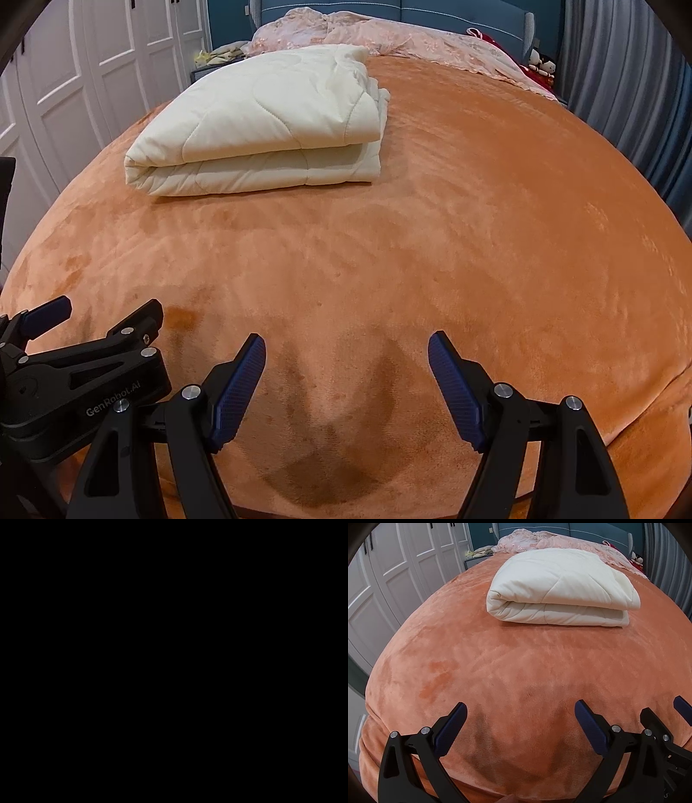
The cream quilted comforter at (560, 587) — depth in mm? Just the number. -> 148
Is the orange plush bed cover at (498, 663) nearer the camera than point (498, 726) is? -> nope
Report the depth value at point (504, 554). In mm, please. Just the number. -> 916
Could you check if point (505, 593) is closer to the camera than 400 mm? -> yep
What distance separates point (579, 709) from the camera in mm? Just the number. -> 100
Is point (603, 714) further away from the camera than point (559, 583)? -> nope
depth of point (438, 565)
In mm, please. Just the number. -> 910
